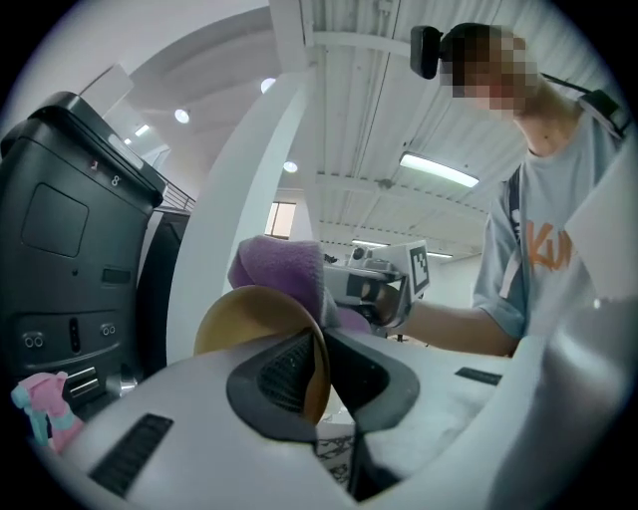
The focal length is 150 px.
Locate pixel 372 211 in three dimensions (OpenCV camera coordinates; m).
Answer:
(1.216, -0.959, 3.155)

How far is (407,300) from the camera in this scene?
5.69 inches

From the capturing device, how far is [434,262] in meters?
4.534

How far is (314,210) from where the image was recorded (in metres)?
3.178

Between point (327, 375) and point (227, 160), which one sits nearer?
point (327, 375)

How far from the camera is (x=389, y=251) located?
16.6 cm

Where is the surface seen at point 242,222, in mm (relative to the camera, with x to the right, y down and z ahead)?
(-244, -106, 461)

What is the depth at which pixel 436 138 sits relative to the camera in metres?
1.230

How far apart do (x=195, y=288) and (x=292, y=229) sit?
5466mm

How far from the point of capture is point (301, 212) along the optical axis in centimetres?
578.0

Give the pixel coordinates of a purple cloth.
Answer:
[283, 269]

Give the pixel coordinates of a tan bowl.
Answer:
(260,334)

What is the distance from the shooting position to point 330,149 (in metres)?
1.790

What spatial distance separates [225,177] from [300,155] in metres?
1.634

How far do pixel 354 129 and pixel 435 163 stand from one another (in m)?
1.020

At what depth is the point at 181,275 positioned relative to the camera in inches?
16.41

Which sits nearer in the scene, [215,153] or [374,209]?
[374,209]

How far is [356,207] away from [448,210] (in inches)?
73.07
